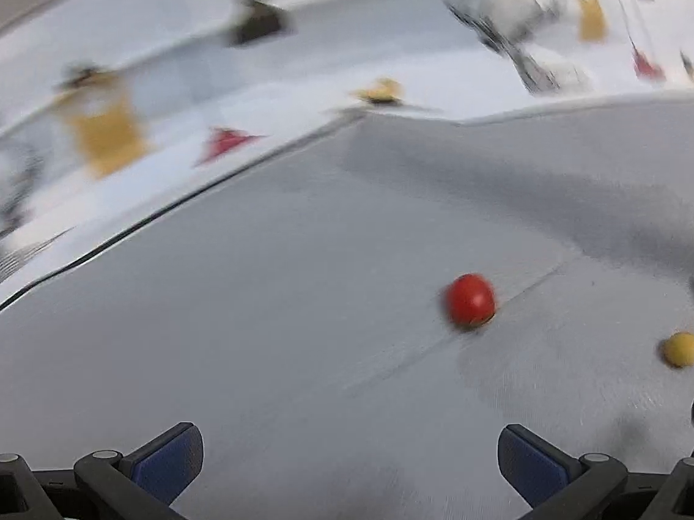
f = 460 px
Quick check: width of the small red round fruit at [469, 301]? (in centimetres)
3.5 centimetres
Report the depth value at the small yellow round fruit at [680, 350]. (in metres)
0.255 metres
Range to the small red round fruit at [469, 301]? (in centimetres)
27.8 centimetres
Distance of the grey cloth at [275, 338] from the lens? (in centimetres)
28.2 centimetres
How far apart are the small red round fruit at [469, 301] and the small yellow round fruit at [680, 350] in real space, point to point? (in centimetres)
15.8 centimetres
